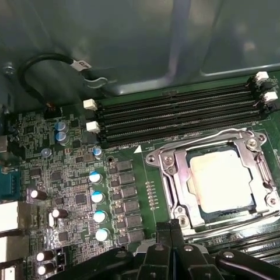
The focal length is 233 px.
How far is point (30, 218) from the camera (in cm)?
16.0
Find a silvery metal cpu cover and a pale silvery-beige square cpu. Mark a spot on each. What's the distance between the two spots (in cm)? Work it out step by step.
Silvery metal cpu cover: pixel (173, 175), depth ≈ 17.7 cm
Pale silvery-beige square cpu: pixel (221, 179), depth ≈ 17.3 cm
Gap in the image plane ≈ 3.6 cm
Depth gap = 17.7 - 17.3 = 0.4 cm
Distance = √(gap in the image plane² + depth gap²) = √(3.6² + 0.4²) = 3.6 cm
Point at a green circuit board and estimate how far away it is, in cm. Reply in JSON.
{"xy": [73, 192], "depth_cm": 17.5}
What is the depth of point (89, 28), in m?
0.139
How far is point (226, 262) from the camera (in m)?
0.099
